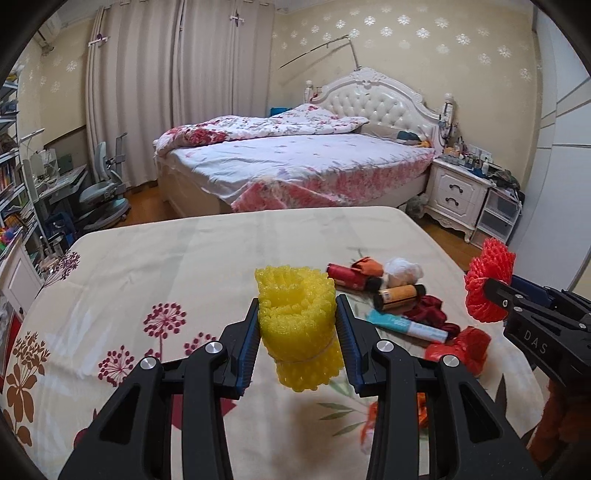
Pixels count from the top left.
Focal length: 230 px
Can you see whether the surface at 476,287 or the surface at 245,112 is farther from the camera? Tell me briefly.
The surface at 245,112 lies farther out.
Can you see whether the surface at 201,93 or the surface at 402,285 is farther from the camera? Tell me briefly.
The surface at 201,93 lies farther out.
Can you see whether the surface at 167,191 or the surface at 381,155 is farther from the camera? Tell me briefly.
The surface at 167,191 lies farther out.
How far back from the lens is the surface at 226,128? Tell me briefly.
I'd say 1.30 m.
